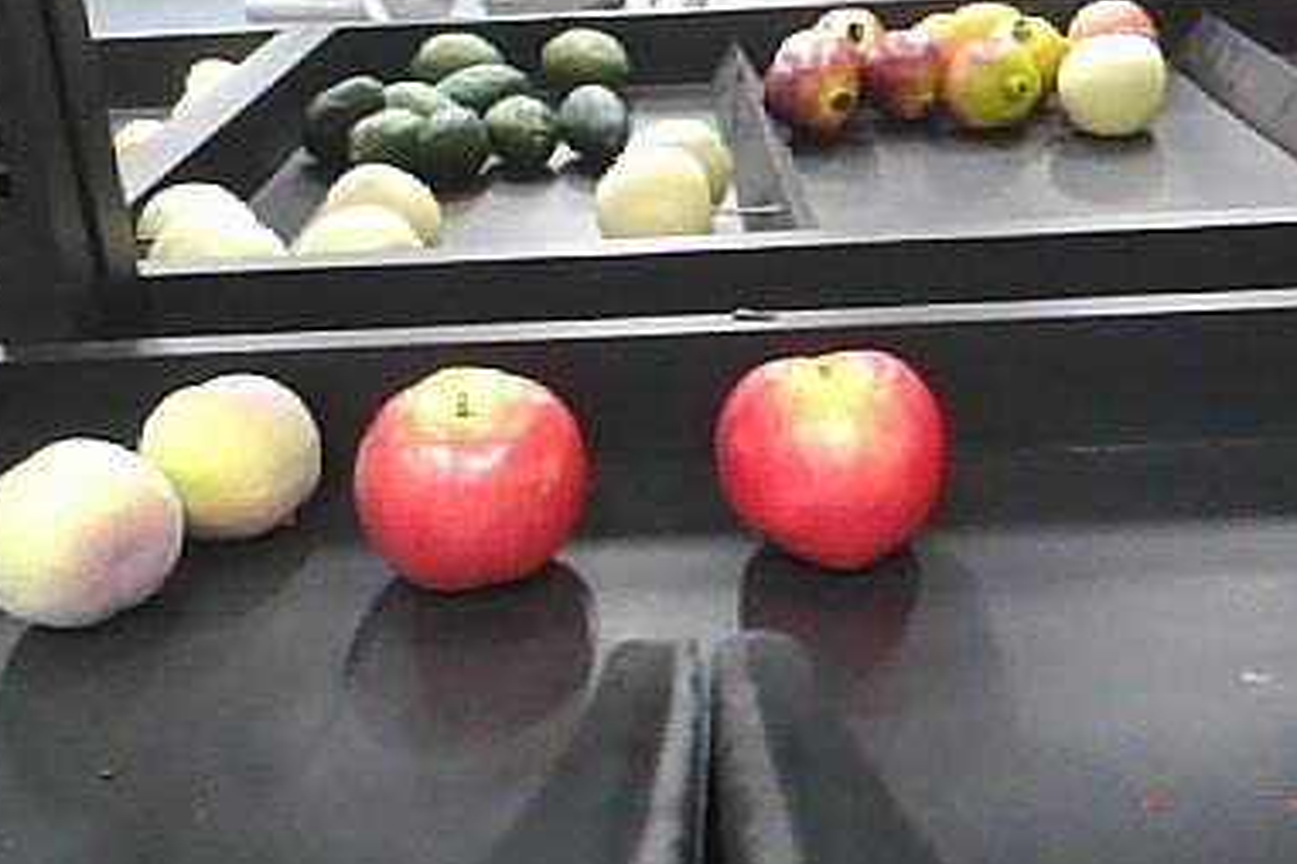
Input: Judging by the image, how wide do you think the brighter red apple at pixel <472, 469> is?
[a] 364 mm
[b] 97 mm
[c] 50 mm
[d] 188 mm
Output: b
